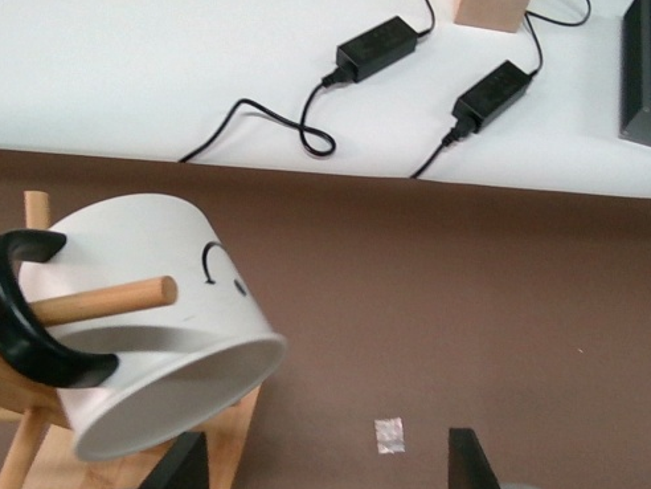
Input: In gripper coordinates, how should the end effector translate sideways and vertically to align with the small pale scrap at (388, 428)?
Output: 34 millimetres right / 122 millimetres down
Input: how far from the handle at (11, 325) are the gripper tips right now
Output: around 105 millimetres
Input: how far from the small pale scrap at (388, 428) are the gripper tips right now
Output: around 320 millimetres
